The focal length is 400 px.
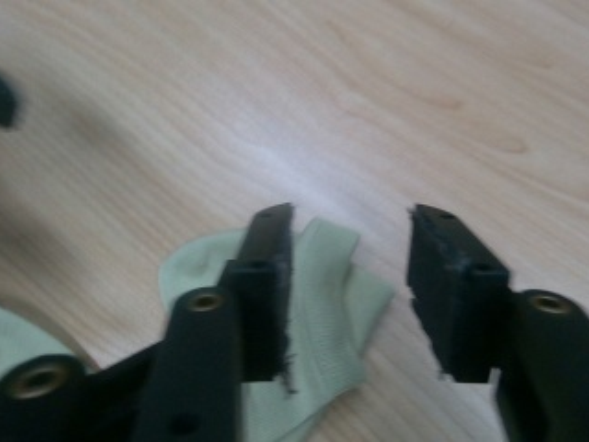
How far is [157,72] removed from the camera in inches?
9.22

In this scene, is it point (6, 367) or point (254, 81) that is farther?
point (254, 81)

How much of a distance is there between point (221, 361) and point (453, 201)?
169mm

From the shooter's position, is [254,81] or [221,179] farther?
[254,81]

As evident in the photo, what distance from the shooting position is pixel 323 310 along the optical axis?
0.165 meters

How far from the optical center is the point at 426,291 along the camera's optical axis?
3.56 inches

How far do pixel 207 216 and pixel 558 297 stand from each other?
0.513 ft

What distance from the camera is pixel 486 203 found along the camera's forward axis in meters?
0.197

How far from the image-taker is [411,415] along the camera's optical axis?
0.160 m

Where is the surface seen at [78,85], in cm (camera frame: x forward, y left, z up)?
(23.1, 12.3, 7.7)

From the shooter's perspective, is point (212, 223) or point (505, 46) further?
point (505, 46)

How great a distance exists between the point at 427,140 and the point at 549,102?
0.260 feet

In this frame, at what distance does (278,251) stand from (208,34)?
0.208m

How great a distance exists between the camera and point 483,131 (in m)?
0.214

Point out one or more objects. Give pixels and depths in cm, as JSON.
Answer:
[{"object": "folded sock", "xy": [328, 304], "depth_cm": 16.7}]

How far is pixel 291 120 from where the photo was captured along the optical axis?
219mm

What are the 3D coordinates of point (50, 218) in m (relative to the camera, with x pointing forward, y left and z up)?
(0.198, 0.118, 0.001)

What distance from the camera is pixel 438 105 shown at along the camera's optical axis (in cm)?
22.2
